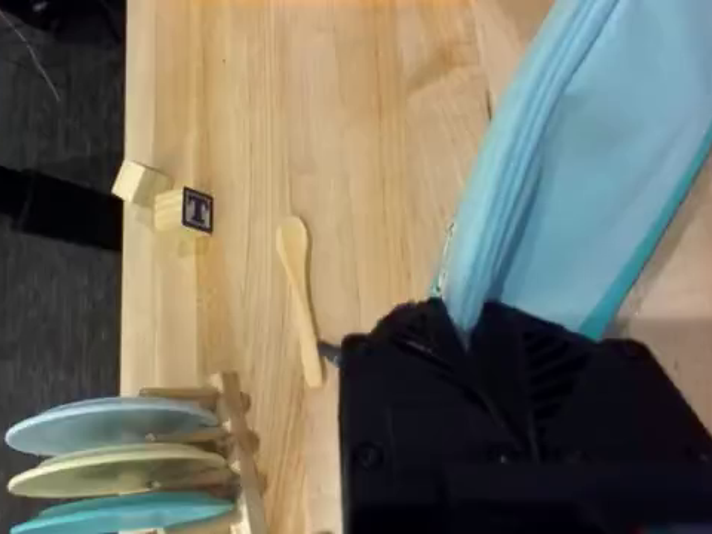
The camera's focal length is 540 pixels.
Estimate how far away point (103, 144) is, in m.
2.059
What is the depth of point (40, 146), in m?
2.313
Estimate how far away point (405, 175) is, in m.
0.317
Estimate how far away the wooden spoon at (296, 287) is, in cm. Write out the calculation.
Actual span ~ 10.9 cm
Opposite edges: (289, 217), (307, 385)
Span in pixels = sqrt((307 - 289)**2 + (385 - 217)**2) = 169 px
Distance = focal length * actual span / span in pixels = 540 * 10.9 / 169 = 34.8 cm
